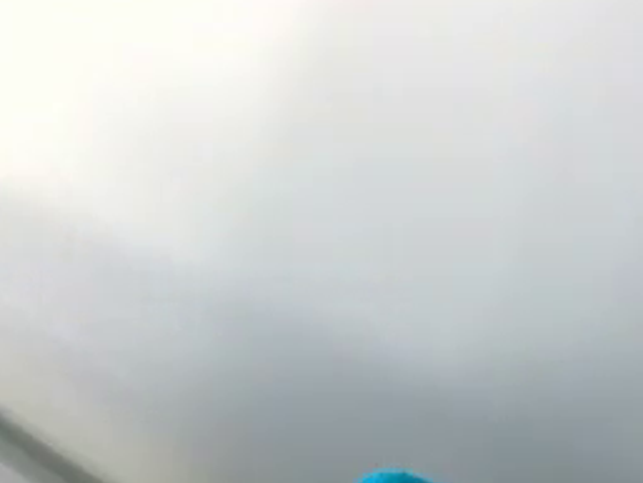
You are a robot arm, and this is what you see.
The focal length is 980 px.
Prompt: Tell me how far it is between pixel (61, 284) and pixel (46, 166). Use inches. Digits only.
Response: 4.8

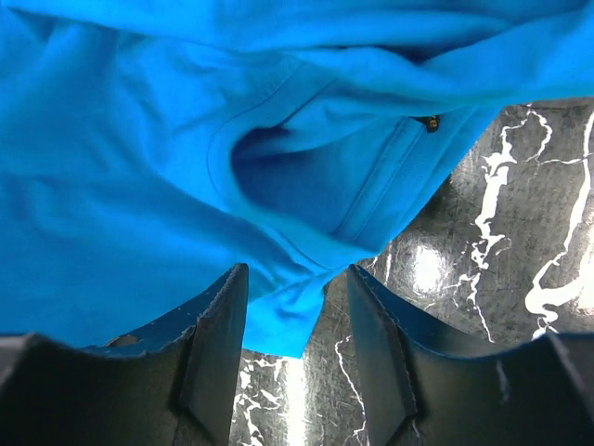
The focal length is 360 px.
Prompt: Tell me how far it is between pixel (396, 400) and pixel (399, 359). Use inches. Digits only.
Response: 0.4

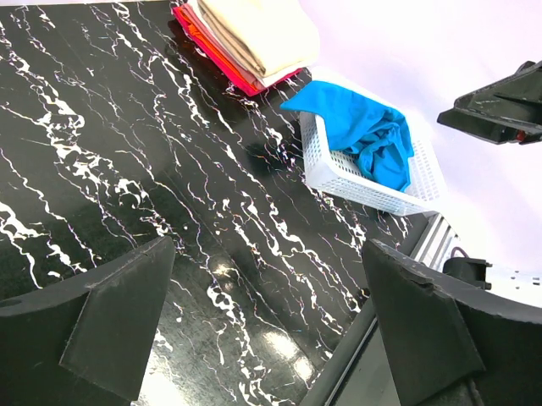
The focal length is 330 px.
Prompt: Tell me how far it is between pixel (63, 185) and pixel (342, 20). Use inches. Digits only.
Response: 28.0

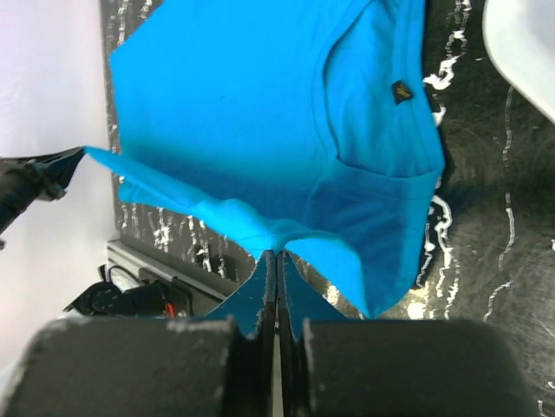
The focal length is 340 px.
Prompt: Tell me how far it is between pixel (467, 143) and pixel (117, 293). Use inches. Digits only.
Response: 21.0

